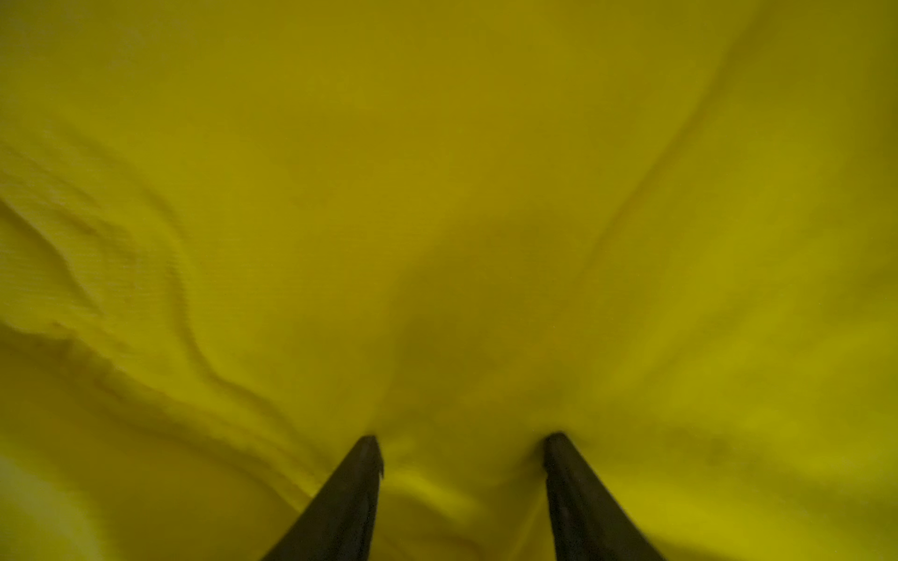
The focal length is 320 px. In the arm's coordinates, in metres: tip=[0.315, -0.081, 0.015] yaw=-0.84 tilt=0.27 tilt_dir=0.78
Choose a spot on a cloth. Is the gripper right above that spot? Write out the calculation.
Cloth: at (456, 228)
Spot straight below the gripper: (452, 454)
Error right in the image ≈ 0.002 m
Error up in the image ≈ 0.063 m
Image right, in the arm's axes = (cos(yaw), sin(yaw)) = (cos(-0.84), sin(-0.84)) = (0.667, -0.745)
Image up, in the arm's axes = (-sin(yaw), cos(yaw)) = (0.745, 0.667)
Move = error right × image right + error up × image up = 0.002 × (0.667, -0.745) + 0.063 × (0.745, 0.667) = (0.048, 0.041) m
New position = tip + move = (0.315, -0.081) + (0.048, 0.041) = (0.363, -0.040) m
Length of the move = √(0.048² + 0.041²) = 0.063 m
Lined up (within 0.02 m)? 0.063 ≥ 0.02, so no
